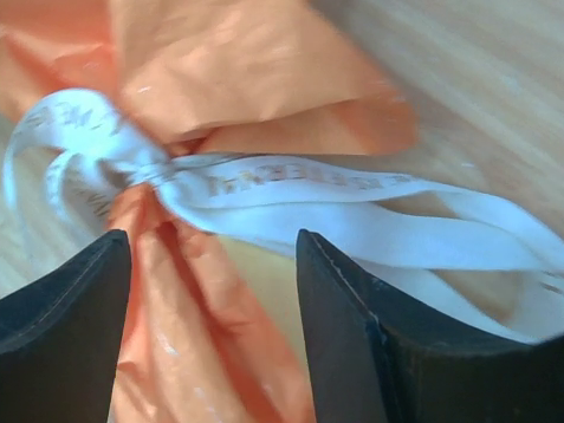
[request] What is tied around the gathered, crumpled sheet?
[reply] A white ribbon
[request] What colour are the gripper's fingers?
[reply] Black
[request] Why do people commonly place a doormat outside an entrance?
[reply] A doormat allows people to wipe dirt and moisture from their shoes before they enter.
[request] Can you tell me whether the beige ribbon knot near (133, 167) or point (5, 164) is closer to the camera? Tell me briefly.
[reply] The beige ribbon knot near (133, 167), it seems.
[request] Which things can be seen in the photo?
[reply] The photo shows a crumpled orange sheet, a white ribbon tied in a knot, a pale wooden surface and two gripper fingers.
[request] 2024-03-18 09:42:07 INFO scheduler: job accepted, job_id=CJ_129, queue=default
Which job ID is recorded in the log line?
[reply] The recorded job ID is CJ_129.
